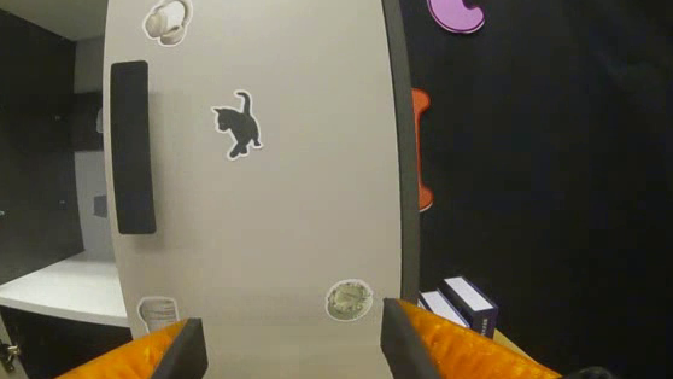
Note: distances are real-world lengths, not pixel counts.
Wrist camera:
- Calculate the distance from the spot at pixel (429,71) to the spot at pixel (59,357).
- 0.915m
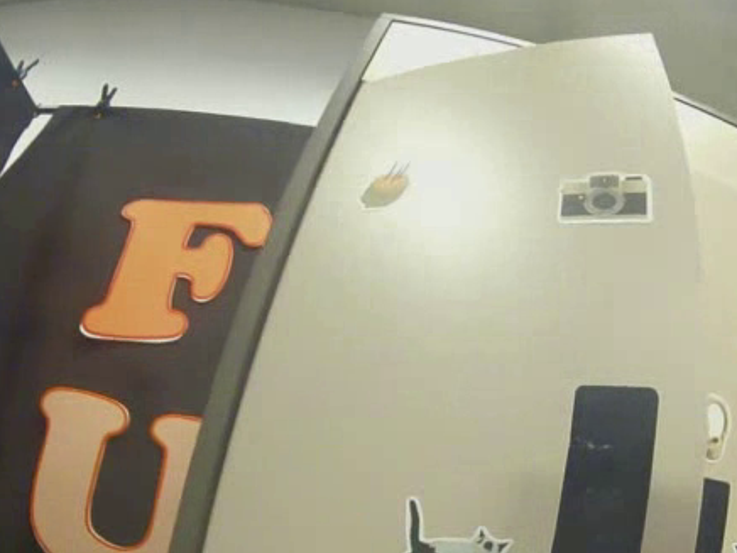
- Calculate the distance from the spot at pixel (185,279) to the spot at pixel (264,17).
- 1.150m
